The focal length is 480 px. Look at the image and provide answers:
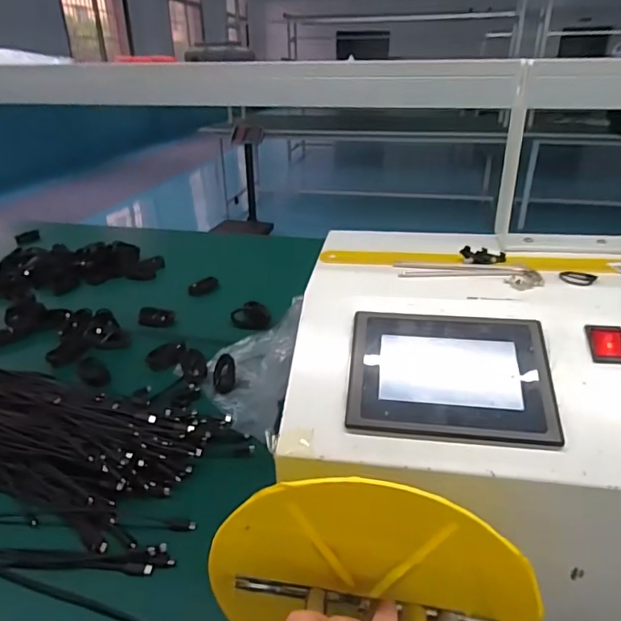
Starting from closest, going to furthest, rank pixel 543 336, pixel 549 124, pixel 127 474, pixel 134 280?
1. pixel 543 336
2. pixel 127 474
3. pixel 549 124
4. pixel 134 280

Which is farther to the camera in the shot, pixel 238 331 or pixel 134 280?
pixel 134 280

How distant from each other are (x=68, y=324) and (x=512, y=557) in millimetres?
853

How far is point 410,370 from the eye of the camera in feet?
1.128

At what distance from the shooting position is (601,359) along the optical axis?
34.1 centimetres

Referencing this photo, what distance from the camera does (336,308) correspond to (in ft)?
1.263

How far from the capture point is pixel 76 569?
48.7 cm

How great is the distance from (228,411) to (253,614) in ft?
1.252

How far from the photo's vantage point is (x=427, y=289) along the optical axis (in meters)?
0.400

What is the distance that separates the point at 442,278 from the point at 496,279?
0.045 m

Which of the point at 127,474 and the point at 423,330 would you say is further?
the point at 127,474

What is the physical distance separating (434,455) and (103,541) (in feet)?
1.253

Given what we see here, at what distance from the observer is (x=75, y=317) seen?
3.000 ft

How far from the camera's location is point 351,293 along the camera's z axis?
39.5 cm

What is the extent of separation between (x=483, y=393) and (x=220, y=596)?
224 millimetres

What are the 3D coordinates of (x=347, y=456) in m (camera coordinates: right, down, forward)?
(0.024, 0.096, 0.316)

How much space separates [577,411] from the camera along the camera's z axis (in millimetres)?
319

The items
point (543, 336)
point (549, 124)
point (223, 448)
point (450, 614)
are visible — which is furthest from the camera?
point (549, 124)

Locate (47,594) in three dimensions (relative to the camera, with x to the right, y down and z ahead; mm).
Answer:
(-266, 287, 484)

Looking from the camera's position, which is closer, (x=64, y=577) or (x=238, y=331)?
(x=64, y=577)

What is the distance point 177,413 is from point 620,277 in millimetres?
537

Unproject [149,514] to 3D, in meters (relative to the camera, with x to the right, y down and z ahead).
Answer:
(-0.184, 0.233, 0.547)

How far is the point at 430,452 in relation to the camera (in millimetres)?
311
